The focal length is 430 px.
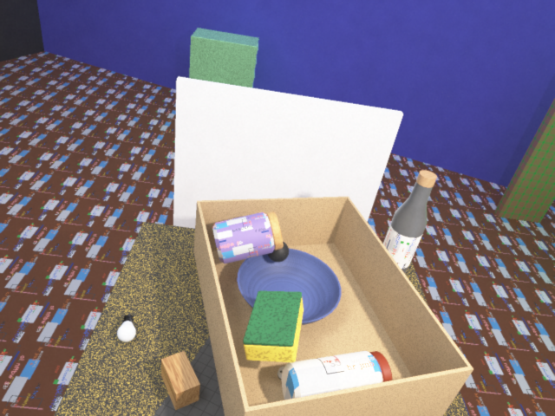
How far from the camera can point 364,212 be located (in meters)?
1.303

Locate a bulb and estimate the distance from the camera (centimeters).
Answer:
(127, 329), 63.3 centimeters

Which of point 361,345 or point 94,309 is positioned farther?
point 94,309

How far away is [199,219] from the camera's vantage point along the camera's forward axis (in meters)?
0.737

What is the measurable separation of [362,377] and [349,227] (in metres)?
0.328

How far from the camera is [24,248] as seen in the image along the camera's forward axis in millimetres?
1951

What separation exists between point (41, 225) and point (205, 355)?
178.6 centimetres

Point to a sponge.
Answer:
[274,327]

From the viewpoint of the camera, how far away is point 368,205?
128.9 centimetres

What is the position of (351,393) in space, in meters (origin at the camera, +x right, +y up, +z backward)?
(0.086, -0.215, -0.499)

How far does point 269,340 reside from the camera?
1.867ft

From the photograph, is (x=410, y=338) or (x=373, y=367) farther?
(x=410, y=338)

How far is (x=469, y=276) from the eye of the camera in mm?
2282

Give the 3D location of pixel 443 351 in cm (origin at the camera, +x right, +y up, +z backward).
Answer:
(23.0, -19.9, -59.7)

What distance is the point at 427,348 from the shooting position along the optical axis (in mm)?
632

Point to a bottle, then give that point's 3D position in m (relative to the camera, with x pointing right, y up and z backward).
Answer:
(409, 222), at (0.236, -0.025, -0.768)

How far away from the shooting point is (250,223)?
715mm

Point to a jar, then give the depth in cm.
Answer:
[334, 373], 57.4 cm

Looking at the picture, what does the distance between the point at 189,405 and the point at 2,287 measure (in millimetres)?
1543

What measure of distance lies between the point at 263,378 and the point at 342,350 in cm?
14.0

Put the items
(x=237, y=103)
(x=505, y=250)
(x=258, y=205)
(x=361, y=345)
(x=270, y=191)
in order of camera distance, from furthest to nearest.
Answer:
(x=505, y=250)
(x=270, y=191)
(x=237, y=103)
(x=258, y=205)
(x=361, y=345)
